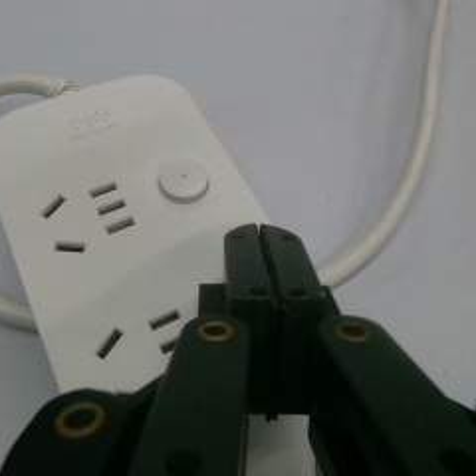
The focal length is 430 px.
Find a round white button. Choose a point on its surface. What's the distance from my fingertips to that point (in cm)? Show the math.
Where the fingertips would meet: at (251, 266), depth: about 11.4 cm
Round white button: at (183, 175), depth: about 12.5 cm
Forward = object depth - fingertip depth = 12.5 - 11.4 = 1.1 cm
Right of the fingertips: about -1.9 cm
Down from the fingertips: about -2.6 cm
Distance = sqrt(forward^2 + right^2 + down^2) = sqrt(1.1^2 + (-1.9)^2 + (-2.6)^2) = 3.4 cm
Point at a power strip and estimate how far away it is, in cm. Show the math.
Pixel: (121, 193)
Edge pixels: (20, 270), (248, 190)
Apparent span = sqrt((248 - 20)^2 + (270 - 190)^2) = 242 px
True span: about 6.6 cm
Distance from the camera = focal length * true span / apparent span = 430 * 6.6 / 242 = 11.7 cm
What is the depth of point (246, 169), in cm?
18.0
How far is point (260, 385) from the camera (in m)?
0.079
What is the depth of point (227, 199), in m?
0.125
